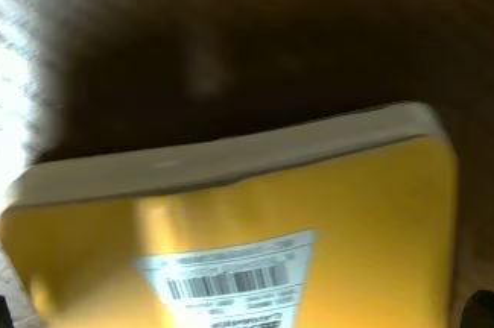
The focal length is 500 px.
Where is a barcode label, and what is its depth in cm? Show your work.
Location: (266, 278)
Edge pixels: (171, 291), (286, 274)
Span in the image = √((286 − 171)² + (291 − 274)²) = 116 px
True span ≈ 2.0 cm
Distance = focal length × true span ÷ span in the image = 500 × 2.0 ÷ 116 = 8.6 cm
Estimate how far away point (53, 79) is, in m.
0.084
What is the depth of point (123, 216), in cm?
7.8
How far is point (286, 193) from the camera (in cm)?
7.7
